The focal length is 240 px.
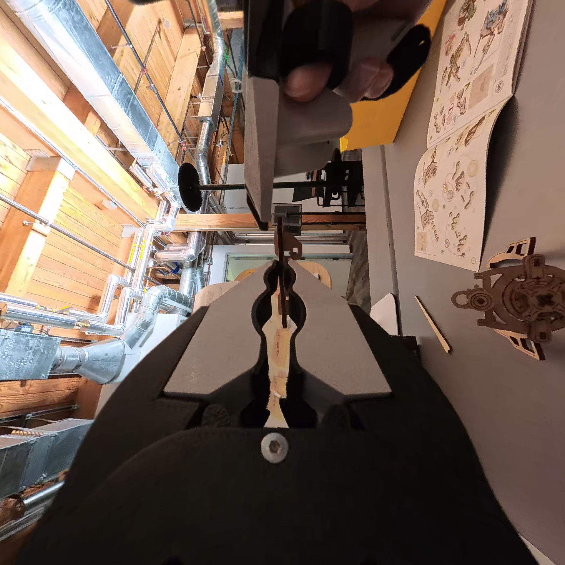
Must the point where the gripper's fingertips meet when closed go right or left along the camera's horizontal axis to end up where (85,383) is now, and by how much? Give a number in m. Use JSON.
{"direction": "left", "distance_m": 2.299}

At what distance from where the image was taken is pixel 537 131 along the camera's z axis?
178mm

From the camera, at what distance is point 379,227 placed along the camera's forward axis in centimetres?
54.9

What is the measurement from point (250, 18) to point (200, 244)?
3713mm

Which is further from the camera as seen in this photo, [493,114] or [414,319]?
[414,319]

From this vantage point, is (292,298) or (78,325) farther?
(78,325)

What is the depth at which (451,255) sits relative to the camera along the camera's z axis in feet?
0.90

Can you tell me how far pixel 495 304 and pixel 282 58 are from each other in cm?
19.4

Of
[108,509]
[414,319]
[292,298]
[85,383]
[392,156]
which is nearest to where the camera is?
[108,509]

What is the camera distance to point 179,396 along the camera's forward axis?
0.06 meters

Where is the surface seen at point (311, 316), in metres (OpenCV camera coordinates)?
(0.011, 0.013, 0.090)

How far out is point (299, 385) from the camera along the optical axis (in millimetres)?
72

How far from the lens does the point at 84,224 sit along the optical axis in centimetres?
277.0

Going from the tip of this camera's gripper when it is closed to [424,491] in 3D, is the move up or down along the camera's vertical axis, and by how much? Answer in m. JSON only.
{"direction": "down", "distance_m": 0.053}

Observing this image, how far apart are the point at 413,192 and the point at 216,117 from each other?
5.38 metres

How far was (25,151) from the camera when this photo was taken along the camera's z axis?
2175mm

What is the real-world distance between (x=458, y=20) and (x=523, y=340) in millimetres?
361

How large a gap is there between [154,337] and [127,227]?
1.66m

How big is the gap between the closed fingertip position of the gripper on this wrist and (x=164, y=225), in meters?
3.30

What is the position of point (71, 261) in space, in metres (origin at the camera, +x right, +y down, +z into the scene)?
(-2.327, -0.229, 2.616)

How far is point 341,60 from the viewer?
11.8 centimetres

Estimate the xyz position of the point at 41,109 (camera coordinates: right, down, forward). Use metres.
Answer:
(-1.828, -1.313, 1.797)

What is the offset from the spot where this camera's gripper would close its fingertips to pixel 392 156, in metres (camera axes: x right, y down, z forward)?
(0.223, -0.239, 0.323)

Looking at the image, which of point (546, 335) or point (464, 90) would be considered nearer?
point (546, 335)

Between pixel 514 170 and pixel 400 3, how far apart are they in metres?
0.16

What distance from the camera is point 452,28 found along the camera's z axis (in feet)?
0.94

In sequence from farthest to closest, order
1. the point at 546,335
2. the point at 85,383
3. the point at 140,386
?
the point at 85,383, the point at 546,335, the point at 140,386
